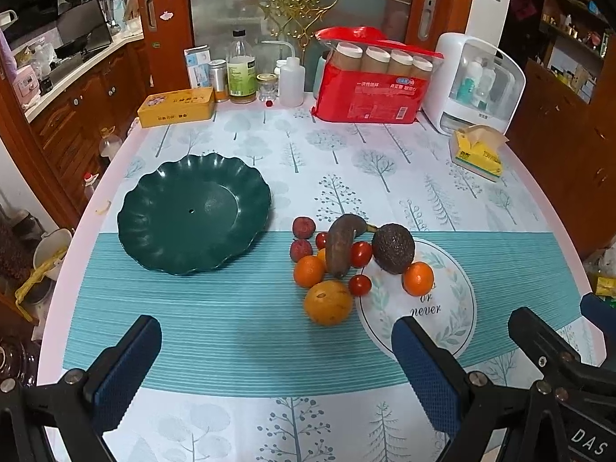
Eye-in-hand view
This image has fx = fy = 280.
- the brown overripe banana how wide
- The physical width of the brown overripe banana comes out to 33 mm.
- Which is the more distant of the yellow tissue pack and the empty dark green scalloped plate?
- Of the yellow tissue pack and the empty dark green scalloped plate, the more remote from the camera is the yellow tissue pack.
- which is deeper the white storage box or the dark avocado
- Between the white storage box and the dark avocado, the greater distance from the camera belongs to the white storage box.
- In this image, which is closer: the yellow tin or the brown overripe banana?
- Depth-wise, of the yellow tin and the brown overripe banana, the nearer is the brown overripe banana.
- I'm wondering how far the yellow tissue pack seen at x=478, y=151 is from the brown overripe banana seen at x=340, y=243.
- Measured point to point, the brown overripe banana and the yellow tissue pack are 477 mm apart.
